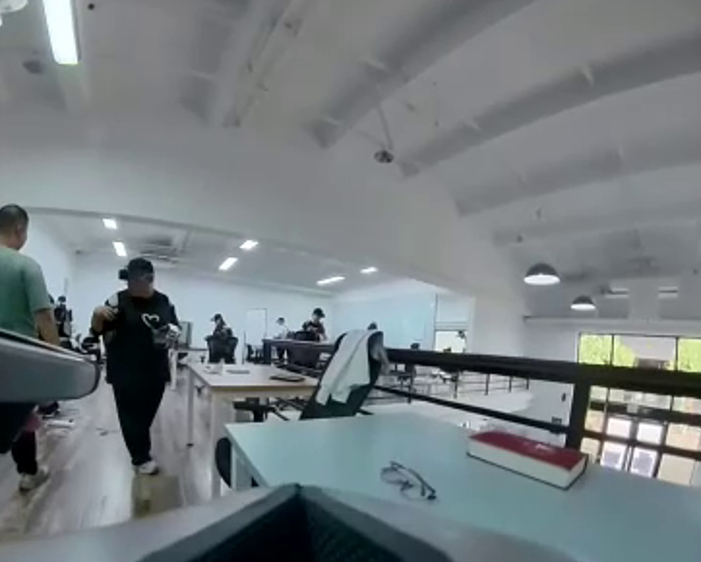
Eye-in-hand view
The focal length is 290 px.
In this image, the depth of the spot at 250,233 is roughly 3.14m.
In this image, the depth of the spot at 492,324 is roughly 5.40m.
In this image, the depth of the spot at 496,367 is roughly 1.12m.
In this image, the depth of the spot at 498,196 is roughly 4.63m.
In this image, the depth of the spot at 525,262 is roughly 5.96m.
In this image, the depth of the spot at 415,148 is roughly 3.97m.
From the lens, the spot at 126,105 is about 2.53m away.
